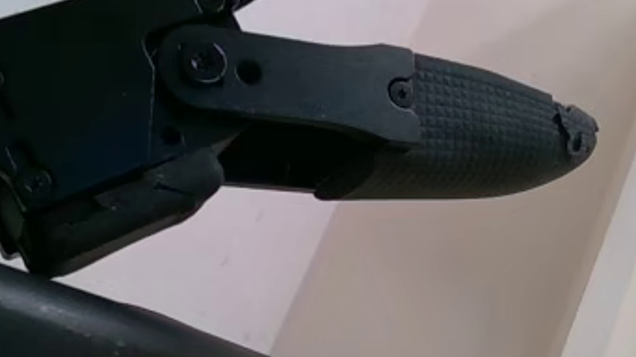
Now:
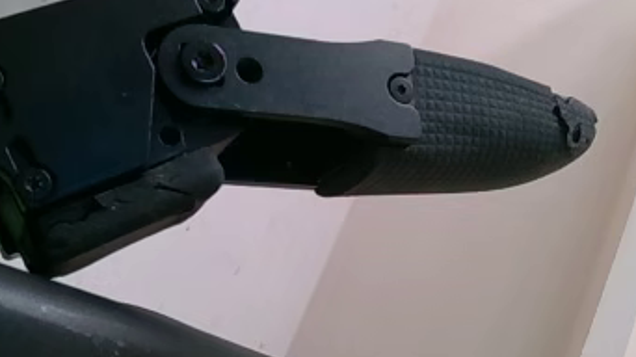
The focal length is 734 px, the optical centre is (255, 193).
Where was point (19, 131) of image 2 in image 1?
on the gripper
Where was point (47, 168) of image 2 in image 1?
on the gripper
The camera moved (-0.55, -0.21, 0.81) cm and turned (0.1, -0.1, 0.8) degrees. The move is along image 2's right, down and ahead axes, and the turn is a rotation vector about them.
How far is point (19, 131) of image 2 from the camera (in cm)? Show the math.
In image 1: it moves with the camera, so can't triangulate
Depth ≈ 7.5 cm
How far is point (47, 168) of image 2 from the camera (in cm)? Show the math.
In image 1: it moves with the camera, so can't triangulate
Depth ≈ 7.5 cm
